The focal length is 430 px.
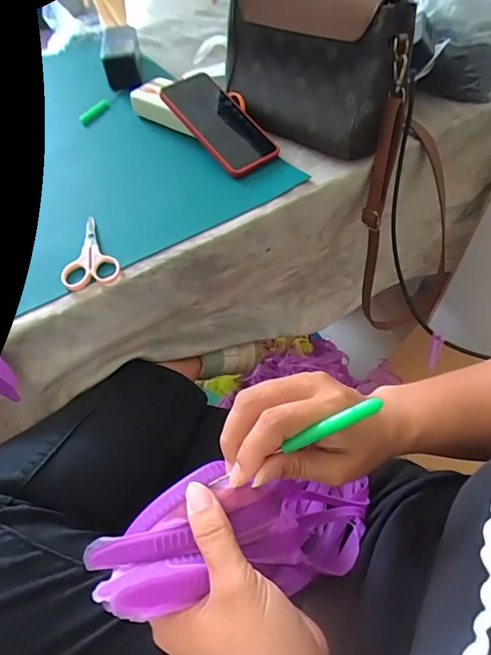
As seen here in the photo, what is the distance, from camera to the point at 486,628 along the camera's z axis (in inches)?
7.08

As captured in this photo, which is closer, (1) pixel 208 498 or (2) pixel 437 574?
(2) pixel 437 574

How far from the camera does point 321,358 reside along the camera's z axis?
37.71 inches

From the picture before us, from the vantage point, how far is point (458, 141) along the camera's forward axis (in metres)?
0.64

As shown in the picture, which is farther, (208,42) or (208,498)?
(208,42)

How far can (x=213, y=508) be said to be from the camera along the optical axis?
9.83 inches

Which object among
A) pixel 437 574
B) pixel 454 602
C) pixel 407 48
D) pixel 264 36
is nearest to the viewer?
pixel 454 602

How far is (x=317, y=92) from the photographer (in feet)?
1.71

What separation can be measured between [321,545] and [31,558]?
222mm

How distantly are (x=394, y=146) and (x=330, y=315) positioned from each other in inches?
11.41

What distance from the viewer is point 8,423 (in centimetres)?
46.8

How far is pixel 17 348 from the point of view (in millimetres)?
416

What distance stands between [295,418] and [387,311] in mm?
997

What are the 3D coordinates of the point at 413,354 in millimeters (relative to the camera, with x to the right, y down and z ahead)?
(354, 57, 905)

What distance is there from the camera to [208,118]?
1.844 feet

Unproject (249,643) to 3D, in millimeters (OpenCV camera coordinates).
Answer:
(2, 153, 208)

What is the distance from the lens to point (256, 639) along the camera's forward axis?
0.679ft

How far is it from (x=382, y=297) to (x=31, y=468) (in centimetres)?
97.2

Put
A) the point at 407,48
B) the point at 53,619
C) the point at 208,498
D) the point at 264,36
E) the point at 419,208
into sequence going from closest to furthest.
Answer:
the point at 208,498
the point at 53,619
the point at 407,48
the point at 264,36
the point at 419,208

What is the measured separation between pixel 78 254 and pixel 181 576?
0.34 meters

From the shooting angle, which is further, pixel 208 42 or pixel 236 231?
pixel 208 42

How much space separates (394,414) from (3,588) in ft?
0.94

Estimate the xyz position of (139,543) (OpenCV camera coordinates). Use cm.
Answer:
(-6.1, 12.4, 24.6)
